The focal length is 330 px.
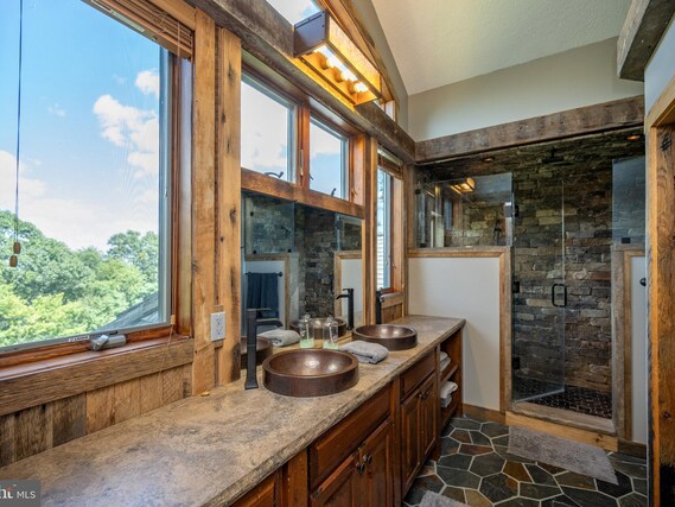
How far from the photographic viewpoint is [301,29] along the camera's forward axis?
158cm

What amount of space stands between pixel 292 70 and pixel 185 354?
139 cm

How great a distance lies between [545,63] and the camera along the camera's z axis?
2.60 m

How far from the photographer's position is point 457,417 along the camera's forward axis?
2.87 metres

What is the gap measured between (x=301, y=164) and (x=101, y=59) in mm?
982

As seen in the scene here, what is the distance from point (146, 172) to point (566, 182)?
3806 mm

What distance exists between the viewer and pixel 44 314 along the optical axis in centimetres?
96

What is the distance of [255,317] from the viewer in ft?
4.50

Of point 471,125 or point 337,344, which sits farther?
point 471,125

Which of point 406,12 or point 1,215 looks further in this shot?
point 406,12

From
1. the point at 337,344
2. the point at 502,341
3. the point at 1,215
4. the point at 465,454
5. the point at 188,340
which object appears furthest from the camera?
the point at 502,341

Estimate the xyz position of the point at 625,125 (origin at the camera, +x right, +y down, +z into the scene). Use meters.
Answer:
(2.00, -0.89, 2.30)

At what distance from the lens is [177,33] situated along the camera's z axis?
3.91 feet

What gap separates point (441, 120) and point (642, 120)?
139 centimetres

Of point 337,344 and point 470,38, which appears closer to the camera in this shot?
point 337,344

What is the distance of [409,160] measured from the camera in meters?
3.09

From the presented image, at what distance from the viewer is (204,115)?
1266 millimetres

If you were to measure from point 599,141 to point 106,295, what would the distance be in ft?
10.9

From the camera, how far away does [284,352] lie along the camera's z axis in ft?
5.19

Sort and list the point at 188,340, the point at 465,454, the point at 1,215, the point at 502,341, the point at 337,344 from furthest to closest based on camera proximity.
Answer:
the point at 502,341
the point at 465,454
the point at 337,344
the point at 188,340
the point at 1,215

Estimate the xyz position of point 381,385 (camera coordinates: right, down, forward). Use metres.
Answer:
(0.18, 0.55, 1.40)

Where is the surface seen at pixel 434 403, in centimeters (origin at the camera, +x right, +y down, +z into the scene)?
(64, 99, 219)

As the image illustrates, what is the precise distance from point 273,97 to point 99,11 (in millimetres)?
805
